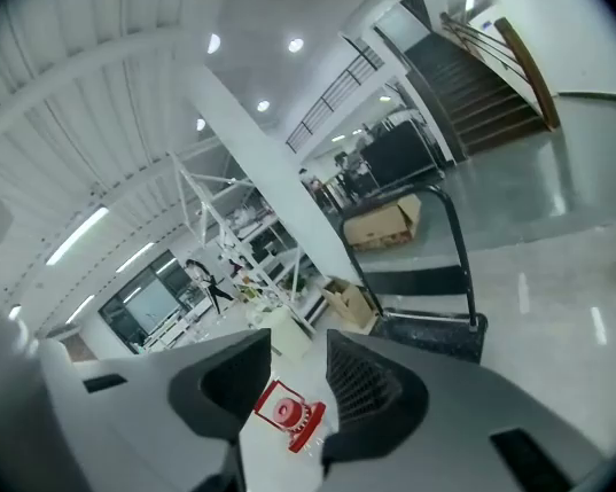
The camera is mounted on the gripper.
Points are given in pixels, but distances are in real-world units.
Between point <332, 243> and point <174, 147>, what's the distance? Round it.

Looks like 284 cm.

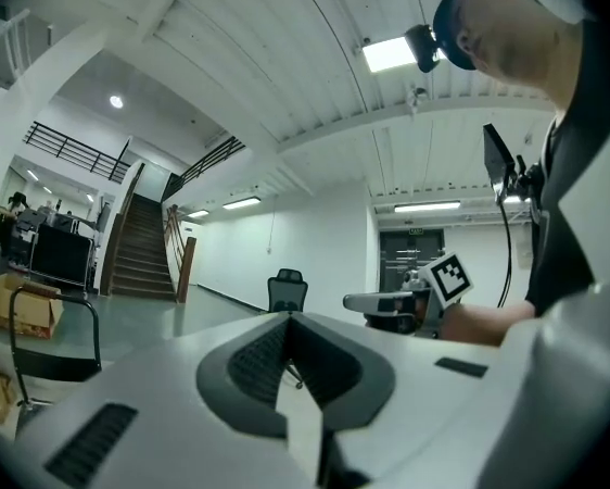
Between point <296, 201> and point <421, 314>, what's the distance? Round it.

Looks like 327 cm.

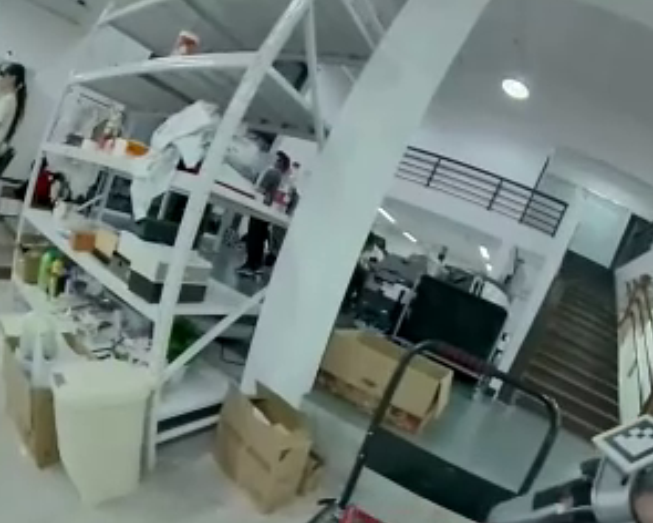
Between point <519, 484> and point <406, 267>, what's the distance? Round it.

Looks like 284 cm.

